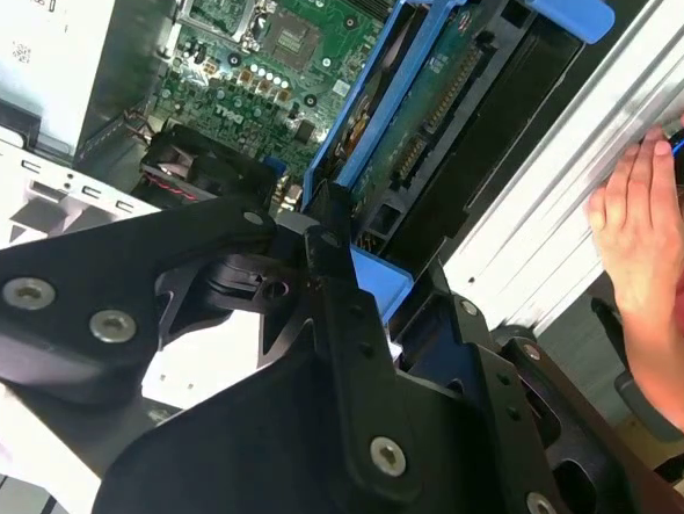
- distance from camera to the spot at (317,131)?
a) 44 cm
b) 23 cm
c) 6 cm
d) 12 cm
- a
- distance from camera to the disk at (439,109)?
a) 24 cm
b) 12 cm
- b
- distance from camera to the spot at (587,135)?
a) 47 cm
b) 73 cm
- a
